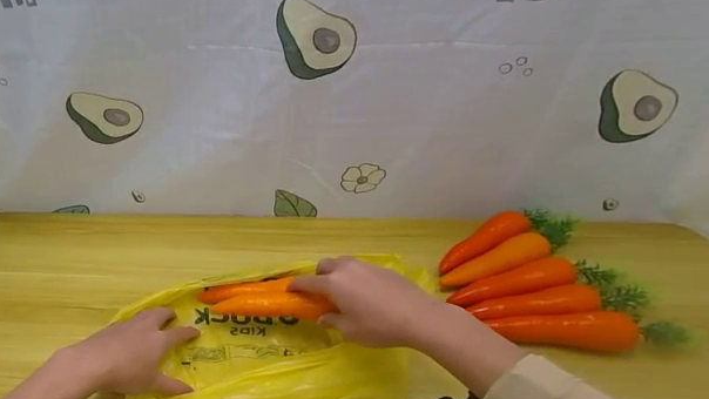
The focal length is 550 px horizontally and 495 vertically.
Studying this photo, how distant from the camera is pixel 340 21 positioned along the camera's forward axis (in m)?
0.612

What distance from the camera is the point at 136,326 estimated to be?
504 millimetres

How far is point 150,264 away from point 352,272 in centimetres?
29.5

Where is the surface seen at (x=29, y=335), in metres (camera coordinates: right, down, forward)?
(-0.368, 0.176, 0.557)

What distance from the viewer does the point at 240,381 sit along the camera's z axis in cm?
53.2

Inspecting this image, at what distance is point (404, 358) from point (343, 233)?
0.231 meters

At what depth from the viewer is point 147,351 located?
484 mm

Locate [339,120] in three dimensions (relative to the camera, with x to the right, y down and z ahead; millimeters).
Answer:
(-19, -105, 694)

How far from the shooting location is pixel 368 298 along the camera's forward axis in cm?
50.0

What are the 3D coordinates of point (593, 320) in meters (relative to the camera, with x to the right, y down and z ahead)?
(0.233, 0.139, 0.657)

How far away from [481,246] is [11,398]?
1.865 ft

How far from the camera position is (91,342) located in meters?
0.452

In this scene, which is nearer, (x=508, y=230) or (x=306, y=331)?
(x=306, y=331)

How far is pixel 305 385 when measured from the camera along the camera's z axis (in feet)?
1.725

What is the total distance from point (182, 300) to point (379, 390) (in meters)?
0.248

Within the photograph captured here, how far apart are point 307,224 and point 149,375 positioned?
1.192 ft

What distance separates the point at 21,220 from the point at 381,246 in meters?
0.513

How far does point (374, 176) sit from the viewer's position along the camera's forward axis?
76.3 cm

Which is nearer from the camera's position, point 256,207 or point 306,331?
point 306,331

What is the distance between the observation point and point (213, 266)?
2.241 feet
